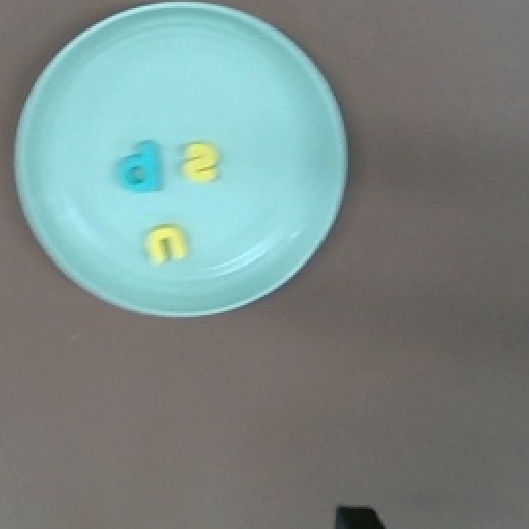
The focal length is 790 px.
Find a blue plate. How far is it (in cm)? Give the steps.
Location: (182, 141)
Edges: (17, 159), (344, 159)
Size in pixels = 344 - 17 = 327 px
Physical size ≈ 20.0 cm
Depth = focal length · physical size / size in pixels = 790 · 20.0 / 327 = 48.3 cm
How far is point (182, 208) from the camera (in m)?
0.51
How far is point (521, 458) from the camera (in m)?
0.57
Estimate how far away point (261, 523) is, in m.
0.60
